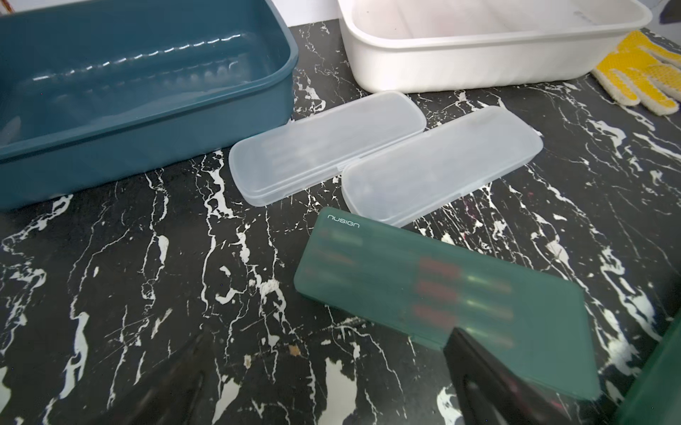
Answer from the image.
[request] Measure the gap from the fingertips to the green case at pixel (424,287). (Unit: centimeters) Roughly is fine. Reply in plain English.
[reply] The separation between the fingertips and the green case at pixel (424,287) measures 10 centimeters.
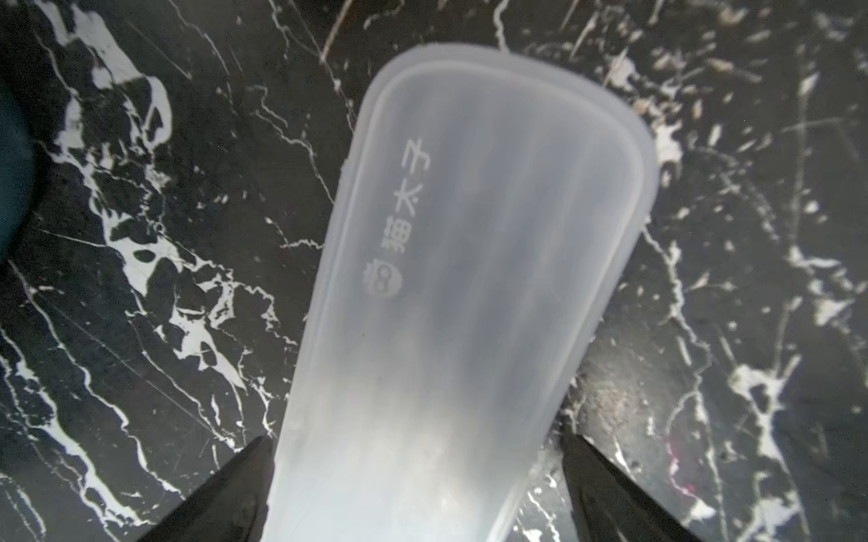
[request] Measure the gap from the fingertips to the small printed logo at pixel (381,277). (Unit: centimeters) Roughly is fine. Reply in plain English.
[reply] The separation between the fingertips and the small printed logo at pixel (381,277) measures 5 centimeters.
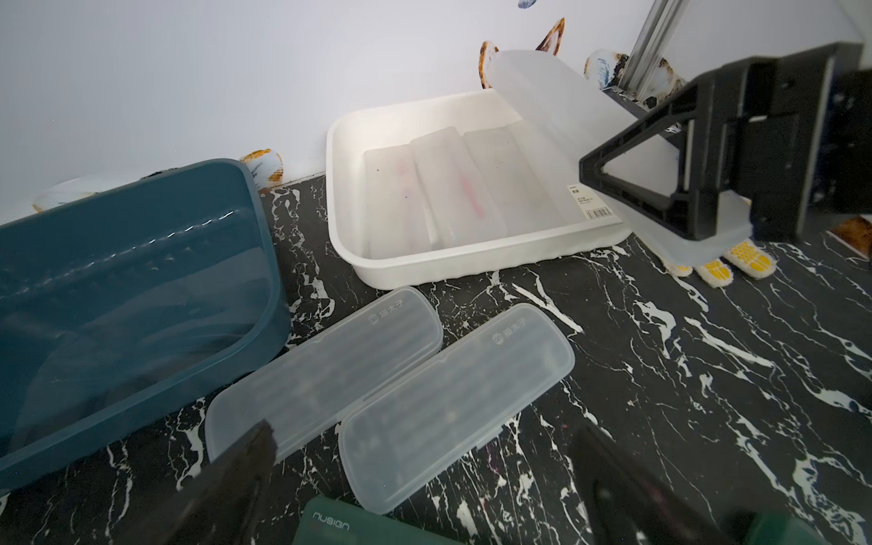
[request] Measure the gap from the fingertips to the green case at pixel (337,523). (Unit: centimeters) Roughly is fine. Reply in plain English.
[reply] The separation between the fingertips and the green case at pixel (337,523) measures 17 centimeters.
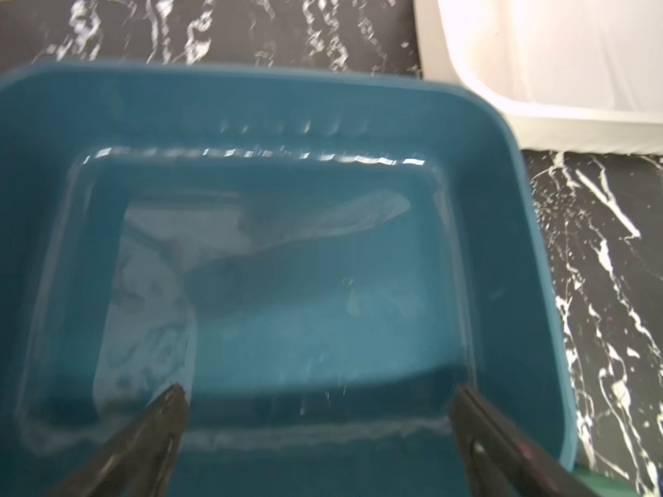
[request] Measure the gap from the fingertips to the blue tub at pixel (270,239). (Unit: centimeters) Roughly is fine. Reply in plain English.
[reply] The separation between the fingertips and the blue tub at pixel (270,239) measures 14 centimeters.
